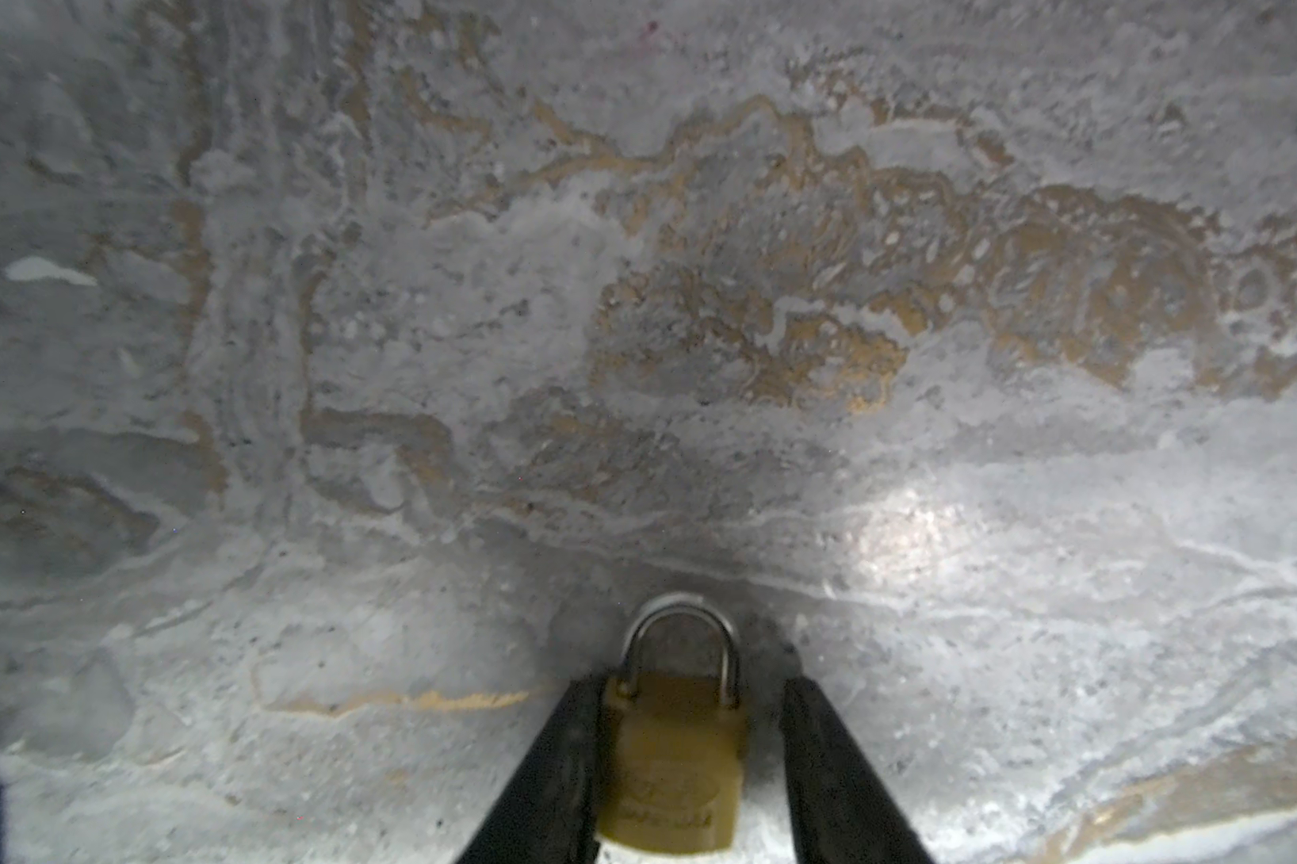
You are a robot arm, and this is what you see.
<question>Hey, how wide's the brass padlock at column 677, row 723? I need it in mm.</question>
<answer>24 mm</answer>
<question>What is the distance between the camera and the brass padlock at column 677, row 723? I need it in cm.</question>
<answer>8.8 cm</answer>
